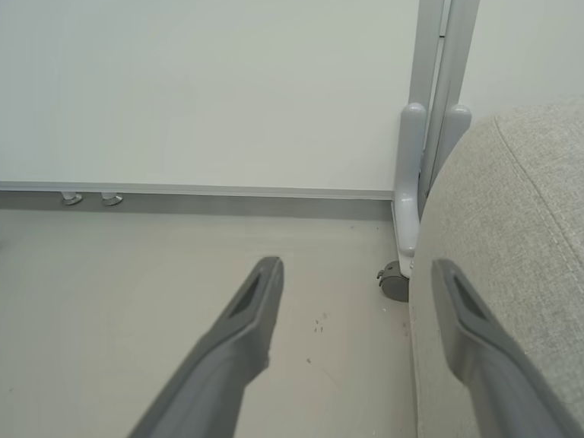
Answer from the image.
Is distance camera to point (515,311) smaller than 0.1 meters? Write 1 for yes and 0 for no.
0
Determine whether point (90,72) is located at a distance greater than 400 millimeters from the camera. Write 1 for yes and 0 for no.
1
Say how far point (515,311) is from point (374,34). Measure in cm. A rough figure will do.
46 centimeters.
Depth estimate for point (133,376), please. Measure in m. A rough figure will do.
0.49 meters.
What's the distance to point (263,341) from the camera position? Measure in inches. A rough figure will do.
3 inches.
